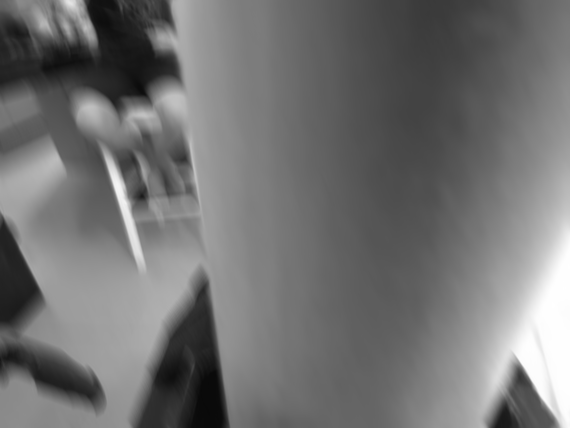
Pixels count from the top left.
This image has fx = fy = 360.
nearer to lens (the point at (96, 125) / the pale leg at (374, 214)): The pale leg at (374, 214)
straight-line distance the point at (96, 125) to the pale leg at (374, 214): 120.1 cm
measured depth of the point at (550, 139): 4.7 cm
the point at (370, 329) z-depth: 5.4 cm
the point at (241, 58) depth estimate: 4.7 cm
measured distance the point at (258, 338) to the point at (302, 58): 4.3 cm
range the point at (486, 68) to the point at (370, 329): 3.8 cm
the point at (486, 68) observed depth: 4.4 cm
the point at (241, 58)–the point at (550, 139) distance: 4.2 cm
